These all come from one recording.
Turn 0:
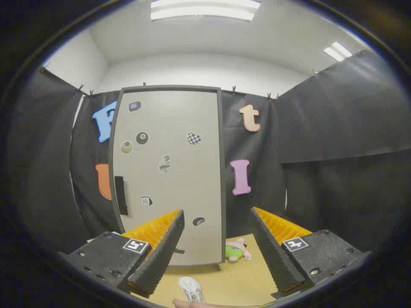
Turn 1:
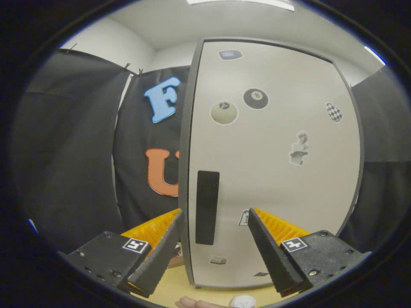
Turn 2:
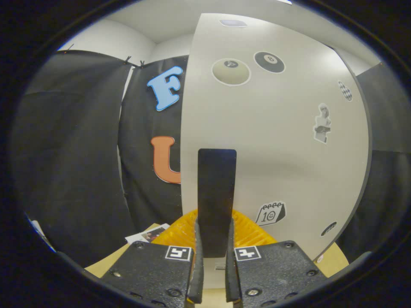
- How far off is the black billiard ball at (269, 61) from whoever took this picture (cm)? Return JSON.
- {"estimate_cm": 15.5}
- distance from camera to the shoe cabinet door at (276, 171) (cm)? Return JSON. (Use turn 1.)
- {"estimate_cm": 20.6}
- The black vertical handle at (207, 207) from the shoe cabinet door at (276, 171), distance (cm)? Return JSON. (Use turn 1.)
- {"estimate_cm": 13.6}
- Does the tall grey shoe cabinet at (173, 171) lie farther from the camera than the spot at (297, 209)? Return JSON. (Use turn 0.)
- {"estimate": false}
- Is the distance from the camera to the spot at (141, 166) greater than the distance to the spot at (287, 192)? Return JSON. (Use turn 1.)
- {"estimate": true}
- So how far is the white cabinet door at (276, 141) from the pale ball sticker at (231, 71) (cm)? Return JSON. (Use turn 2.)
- {"estimate_cm": 12.7}
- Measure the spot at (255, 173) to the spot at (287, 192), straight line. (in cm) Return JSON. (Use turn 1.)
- {"estimate_cm": 7.0}
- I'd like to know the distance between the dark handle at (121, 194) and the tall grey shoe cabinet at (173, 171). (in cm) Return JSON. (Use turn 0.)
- {"estimate_cm": 20.5}
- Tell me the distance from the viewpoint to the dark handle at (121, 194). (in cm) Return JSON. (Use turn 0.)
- {"estimate_cm": 38.7}
